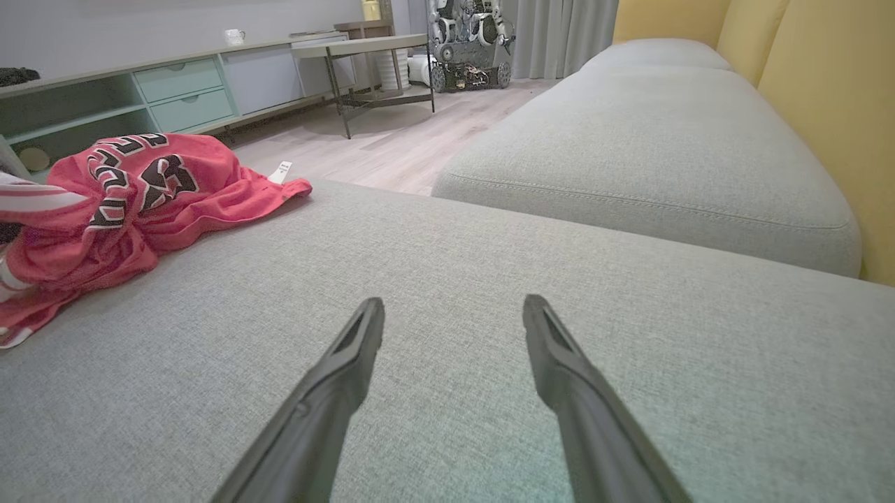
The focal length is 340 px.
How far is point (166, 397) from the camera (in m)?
0.18
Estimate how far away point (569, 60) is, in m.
3.10
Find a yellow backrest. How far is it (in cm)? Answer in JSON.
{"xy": [824, 104], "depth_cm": 56.8}
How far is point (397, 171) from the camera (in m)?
1.52
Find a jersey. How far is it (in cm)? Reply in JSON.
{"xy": [139, 188], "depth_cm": 27.0}
